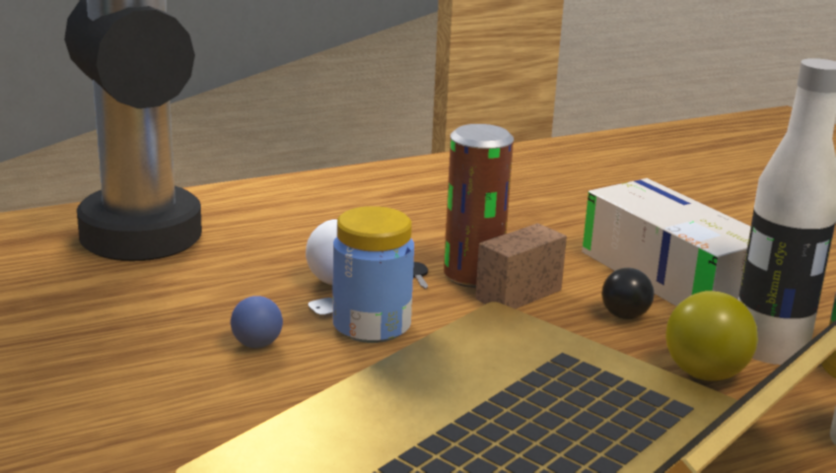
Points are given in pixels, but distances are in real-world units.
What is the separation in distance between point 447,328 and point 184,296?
22.7cm

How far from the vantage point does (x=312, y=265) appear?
95.1cm

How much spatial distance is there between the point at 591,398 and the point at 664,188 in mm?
311

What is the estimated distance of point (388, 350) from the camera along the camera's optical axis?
872 millimetres

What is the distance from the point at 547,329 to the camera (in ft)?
2.91

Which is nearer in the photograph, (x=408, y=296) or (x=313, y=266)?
(x=408, y=296)

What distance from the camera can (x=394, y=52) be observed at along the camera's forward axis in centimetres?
483.1

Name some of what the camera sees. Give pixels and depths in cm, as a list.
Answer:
- jar (373, 274): 85.1 cm

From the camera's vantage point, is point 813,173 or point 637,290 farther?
point 637,290

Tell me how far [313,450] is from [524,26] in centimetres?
146.9

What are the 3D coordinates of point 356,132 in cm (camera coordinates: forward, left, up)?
(384.1, 21.0, 35.4)

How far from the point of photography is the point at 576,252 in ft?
3.46

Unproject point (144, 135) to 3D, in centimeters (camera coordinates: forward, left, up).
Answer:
(97.7, 23.7, 8.7)

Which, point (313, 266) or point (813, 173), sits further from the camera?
point (313, 266)

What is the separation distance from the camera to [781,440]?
0.78 metres

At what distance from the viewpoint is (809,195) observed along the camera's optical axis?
2.689 feet

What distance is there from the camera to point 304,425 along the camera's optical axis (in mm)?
752

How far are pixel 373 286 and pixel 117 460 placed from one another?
0.756ft
